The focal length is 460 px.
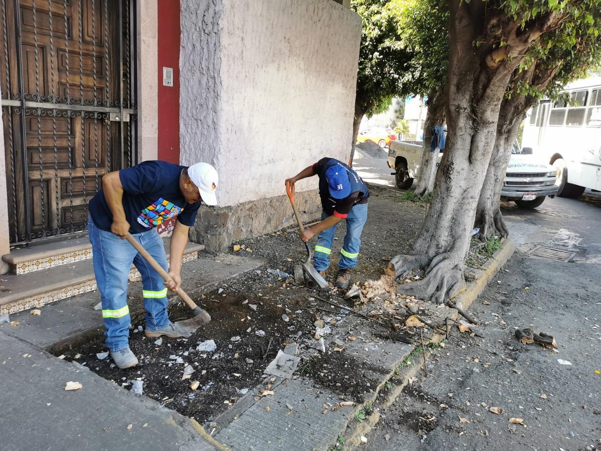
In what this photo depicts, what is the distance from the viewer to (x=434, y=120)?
38.7ft

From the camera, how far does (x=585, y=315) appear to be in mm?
5410

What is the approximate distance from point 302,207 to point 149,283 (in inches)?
171

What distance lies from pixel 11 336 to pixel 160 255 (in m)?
1.19

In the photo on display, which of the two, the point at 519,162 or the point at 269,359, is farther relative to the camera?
the point at 519,162

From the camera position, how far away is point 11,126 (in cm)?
418

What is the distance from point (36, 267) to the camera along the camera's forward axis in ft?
13.8

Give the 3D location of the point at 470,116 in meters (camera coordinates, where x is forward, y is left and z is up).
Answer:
(5.57, -2.06, 1.32)

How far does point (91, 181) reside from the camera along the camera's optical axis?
500 cm

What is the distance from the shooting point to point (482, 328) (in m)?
4.88

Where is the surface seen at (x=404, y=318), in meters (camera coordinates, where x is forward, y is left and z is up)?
(4.55, -1.03, -0.92)

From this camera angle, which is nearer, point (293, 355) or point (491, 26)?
point (293, 355)

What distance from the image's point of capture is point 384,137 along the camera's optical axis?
3073 centimetres

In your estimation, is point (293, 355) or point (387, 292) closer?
point (293, 355)

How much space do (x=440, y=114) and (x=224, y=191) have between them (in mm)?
7754

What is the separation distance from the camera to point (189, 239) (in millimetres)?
5855

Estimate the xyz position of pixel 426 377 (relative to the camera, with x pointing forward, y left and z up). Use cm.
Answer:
(377, -103, -125)

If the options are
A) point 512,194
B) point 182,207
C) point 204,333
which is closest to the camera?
point 182,207

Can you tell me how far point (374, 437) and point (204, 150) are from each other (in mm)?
3831

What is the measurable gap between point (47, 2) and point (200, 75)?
65.9 inches

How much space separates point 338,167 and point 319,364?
2.03 meters

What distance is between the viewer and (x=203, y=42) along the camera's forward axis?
17.6ft

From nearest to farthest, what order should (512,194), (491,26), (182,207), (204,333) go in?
(182,207) < (204,333) < (491,26) < (512,194)
